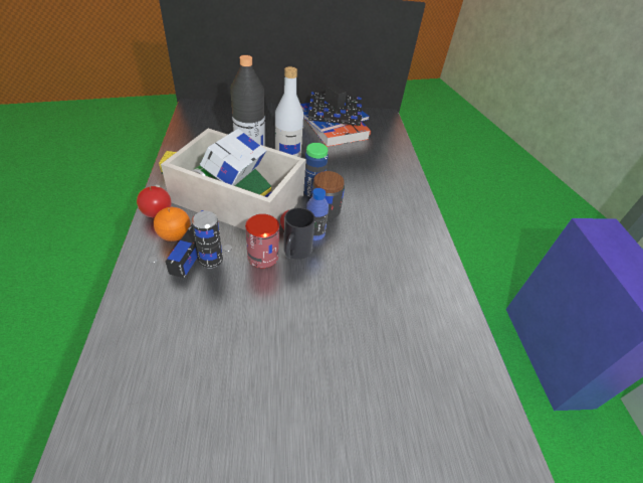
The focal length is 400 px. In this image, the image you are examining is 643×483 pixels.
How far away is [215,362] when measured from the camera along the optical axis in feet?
2.459

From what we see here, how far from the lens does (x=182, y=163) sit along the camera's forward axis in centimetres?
102.6

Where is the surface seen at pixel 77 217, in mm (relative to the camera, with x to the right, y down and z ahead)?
(-1342, -130, 2177)

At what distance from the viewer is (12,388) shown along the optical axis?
59.60 inches

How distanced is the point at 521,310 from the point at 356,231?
4.056ft

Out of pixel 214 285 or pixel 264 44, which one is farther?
pixel 264 44

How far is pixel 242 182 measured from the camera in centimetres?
104.9

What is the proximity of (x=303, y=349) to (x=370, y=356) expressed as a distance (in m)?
0.133

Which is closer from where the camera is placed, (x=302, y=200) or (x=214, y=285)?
(x=214, y=285)

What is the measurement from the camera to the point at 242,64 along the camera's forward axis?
3.258 feet

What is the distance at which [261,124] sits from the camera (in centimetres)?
110.0

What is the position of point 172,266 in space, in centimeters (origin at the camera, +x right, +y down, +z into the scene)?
(-32.5, 5.4, 86.0)

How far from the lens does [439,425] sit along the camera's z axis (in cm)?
70.5

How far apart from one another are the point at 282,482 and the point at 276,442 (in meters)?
0.060

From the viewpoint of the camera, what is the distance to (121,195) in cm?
233.5

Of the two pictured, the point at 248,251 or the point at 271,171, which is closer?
the point at 248,251

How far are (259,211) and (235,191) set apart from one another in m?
0.073
